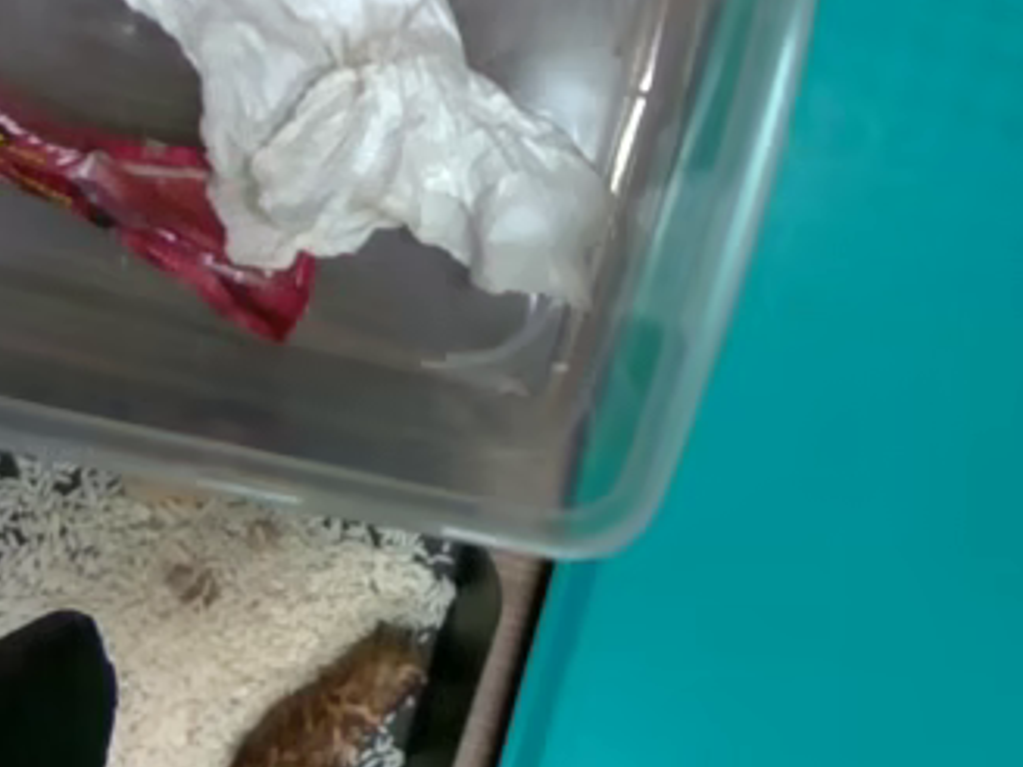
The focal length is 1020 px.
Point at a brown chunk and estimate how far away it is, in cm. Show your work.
Location: (322, 721)
Opposite edges: (296, 690), (361, 748)
Span in the image = √((361 − 296)² + (748 − 690)²) = 87 px
True span ≈ 2.7 cm
Depth = focal length × true span / span in the image = 1020 × 2.7 / 87 = 31.7 cm
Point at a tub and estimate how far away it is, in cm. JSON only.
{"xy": [687, 282], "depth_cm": 22.8}
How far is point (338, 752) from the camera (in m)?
0.306
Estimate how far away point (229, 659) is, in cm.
31.4
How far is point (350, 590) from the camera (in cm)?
32.1
